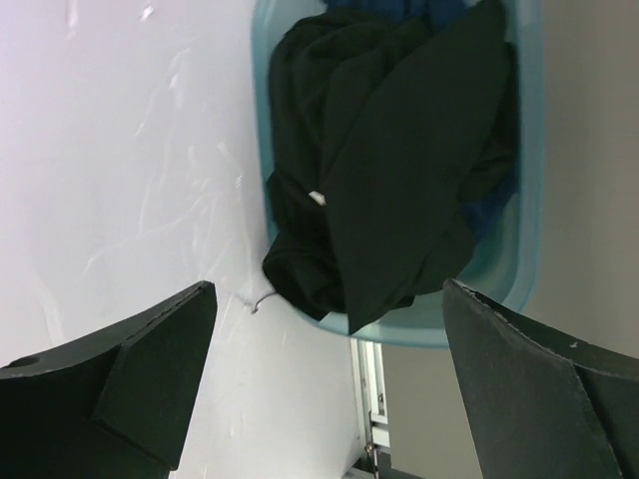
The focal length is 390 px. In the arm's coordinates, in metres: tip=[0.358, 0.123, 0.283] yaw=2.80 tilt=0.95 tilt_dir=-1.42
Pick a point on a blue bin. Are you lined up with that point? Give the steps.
Blue bin: at (502, 268)
Spot straight below the gripper: (469, 248)
Gap right in the image ≈ 0.024 m
Gap up in the image ≈ -0.016 m
Image right, in the arm's axes = (cos(yaw), sin(yaw)) = (cos(2.80), sin(2.80)) = (-0.942, 0.335)
Image up, in the arm's axes = (-sin(yaw), cos(yaw)) = (-0.335, -0.942)
Move = gap right × image right + gap up × image up = 0.024 × (-0.942, 0.335) + (-0.016) × (-0.335, -0.942) = (-0.017, 0.023) m
New position = tip + move = (0.358, 0.123) + (-0.017, 0.023) = (0.341, 0.146) m
Length of the move = √((-0.017)² + 0.023²) = 0.029 m
Lined up (within 0.02 m)? 0.029 ≥ 0.02, so no
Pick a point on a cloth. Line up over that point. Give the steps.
Cloth: at (384, 107)
Spot straight below the gripper: (469, 248)
Gap right in the image ≈ -0.050 m
Gap up in the image ≈ 0.107 m
Image right, in the arm's axes = (cos(yaw), sin(yaw)) = (cos(2.80), sin(2.80)) = (-0.942, 0.335)
Image up, in the arm's axes = (-sin(yaw), cos(yaw)) = (-0.335, -0.942)
Move = gap right × image right + gap up × image up = -0.050 × (-0.942, 0.335) + 0.107 × (-0.335, -0.942) = (0.011, -0.118) m
New position = tip + move = (0.358, 0.123) + (0.011, -0.118) = (0.369, 0.005) m
Length of the move = √(0.011² + (-0.118)²) = 0.119 m
Lined up before moving (within 0.02 m)? 0.119 ≥ 0.02, so no
